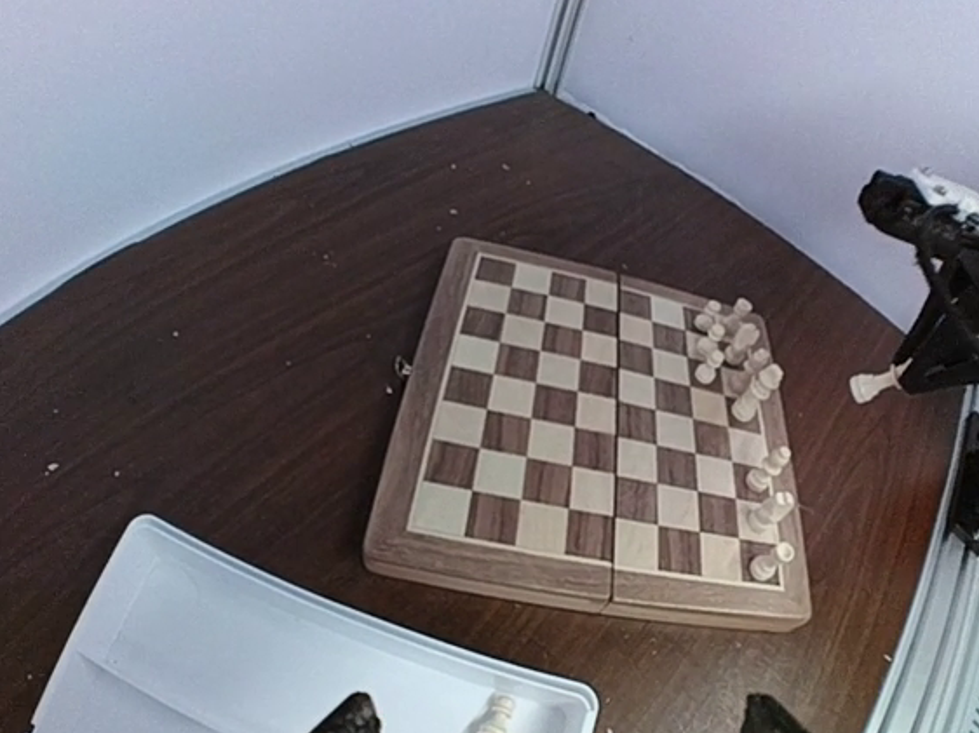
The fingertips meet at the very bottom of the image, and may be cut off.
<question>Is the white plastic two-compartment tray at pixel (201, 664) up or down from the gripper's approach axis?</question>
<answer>down</answer>
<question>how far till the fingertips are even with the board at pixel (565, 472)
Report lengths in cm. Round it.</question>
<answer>26</answer>
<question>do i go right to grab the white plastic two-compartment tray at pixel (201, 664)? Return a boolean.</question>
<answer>false</answer>
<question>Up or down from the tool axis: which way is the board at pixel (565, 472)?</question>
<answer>down</answer>
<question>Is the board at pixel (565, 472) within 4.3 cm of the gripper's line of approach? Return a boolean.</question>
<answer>false</answer>
